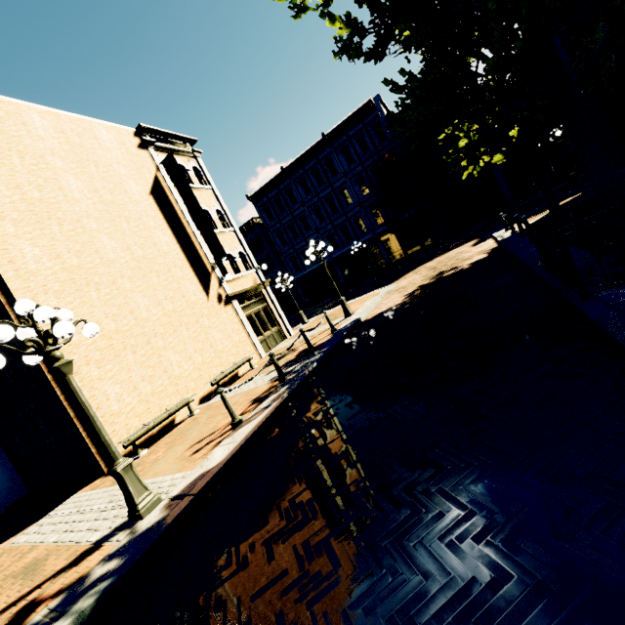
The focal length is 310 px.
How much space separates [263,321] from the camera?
16.6 m

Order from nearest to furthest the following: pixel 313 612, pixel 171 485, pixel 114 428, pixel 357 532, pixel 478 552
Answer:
pixel 478 552 < pixel 313 612 < pixel 357 532 < pixel 171 485 < pixel 114 428

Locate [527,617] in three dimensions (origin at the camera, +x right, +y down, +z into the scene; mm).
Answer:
(1118, 1584, 1622)

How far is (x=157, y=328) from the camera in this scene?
11.2 metres

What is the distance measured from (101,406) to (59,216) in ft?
20.3

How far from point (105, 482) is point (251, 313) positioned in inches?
371

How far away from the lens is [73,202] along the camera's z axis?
34.4 feet

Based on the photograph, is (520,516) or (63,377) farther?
(63,377)

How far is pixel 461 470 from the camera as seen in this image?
2748 millimetres

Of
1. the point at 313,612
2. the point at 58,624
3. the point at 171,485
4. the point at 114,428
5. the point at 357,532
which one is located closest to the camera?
the point at 313,612

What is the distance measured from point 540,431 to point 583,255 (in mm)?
5105

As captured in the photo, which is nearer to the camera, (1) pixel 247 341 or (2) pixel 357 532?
(2) pixel 357 532

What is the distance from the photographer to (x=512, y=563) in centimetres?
188

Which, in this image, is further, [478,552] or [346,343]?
[346,343]

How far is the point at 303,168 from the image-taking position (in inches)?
1194

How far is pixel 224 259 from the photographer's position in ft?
51.0

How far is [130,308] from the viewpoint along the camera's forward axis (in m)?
10.7

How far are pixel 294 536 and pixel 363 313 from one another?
9.85 m

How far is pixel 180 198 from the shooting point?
14516mm

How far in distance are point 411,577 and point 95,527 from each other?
5663mm

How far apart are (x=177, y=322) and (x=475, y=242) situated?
52.2 feet

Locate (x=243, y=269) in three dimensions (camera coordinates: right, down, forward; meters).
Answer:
(-3.65, -2.30, 16.55)

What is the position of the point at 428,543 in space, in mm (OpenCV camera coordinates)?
(838, 1673, 2264)
